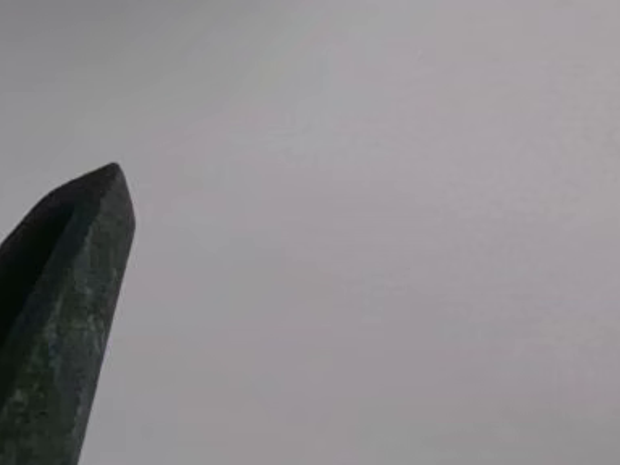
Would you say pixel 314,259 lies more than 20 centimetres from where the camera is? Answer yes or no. yes
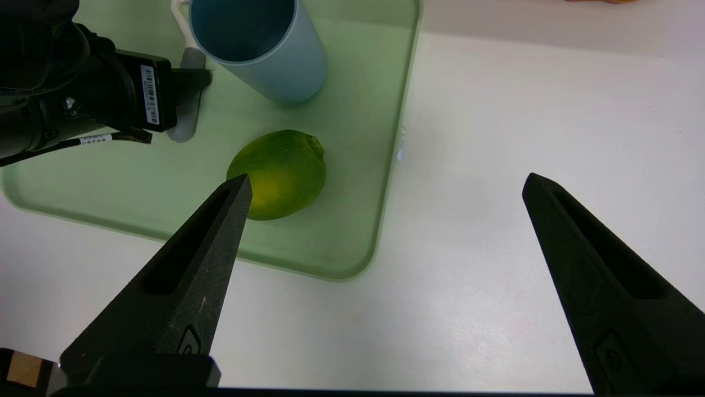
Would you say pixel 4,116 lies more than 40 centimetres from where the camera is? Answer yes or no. no
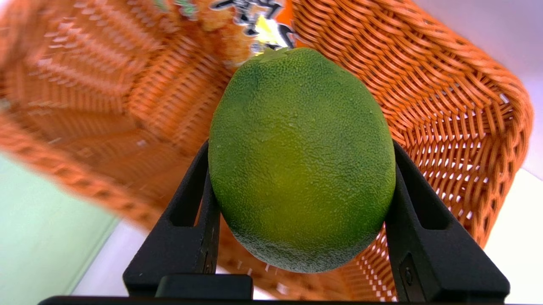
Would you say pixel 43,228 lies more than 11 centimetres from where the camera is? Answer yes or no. yes
